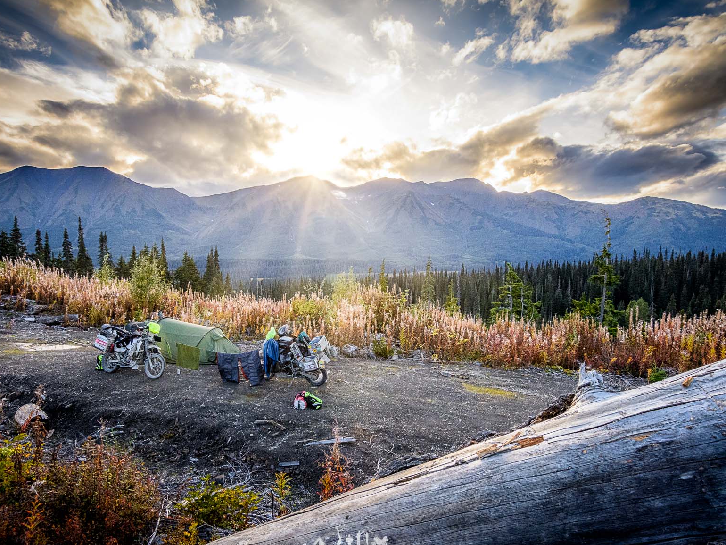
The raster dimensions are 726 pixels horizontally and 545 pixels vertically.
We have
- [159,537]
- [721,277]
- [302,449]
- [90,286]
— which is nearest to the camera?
[159,537]

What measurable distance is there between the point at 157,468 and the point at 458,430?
448 cm

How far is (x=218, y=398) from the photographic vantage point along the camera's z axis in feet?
21.6

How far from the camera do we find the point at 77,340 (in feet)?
33.1

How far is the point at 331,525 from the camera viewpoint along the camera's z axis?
165 centimetres

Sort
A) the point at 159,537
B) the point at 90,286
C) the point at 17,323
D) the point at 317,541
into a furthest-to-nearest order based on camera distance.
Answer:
the point at 90,286 → the point at 17,323 → the point at 159,537 → the point at 317,541

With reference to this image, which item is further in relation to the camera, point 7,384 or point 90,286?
point 90,286

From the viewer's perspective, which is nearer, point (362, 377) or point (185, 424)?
point (185, 424)

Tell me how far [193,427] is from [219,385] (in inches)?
71.1

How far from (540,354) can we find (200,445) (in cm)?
991

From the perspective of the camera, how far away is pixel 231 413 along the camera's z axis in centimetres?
591

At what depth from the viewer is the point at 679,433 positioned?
61.6 inches

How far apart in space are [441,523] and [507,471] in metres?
0.38

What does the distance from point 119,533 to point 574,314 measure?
1504 cm

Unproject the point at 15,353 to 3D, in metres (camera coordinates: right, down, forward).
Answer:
(-8.22, 1.93, 8.06)

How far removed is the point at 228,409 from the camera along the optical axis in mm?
6055

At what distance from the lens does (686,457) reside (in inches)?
57.8

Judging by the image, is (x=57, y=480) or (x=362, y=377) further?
(x=362, y=377)

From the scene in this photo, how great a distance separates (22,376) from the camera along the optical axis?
6.61 metres

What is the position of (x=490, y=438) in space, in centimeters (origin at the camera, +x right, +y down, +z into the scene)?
(84, 111, 240)

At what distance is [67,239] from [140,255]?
226ft

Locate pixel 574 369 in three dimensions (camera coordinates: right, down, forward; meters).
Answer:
(6.14, 2.88, 10.84)

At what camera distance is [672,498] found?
1.39 metres
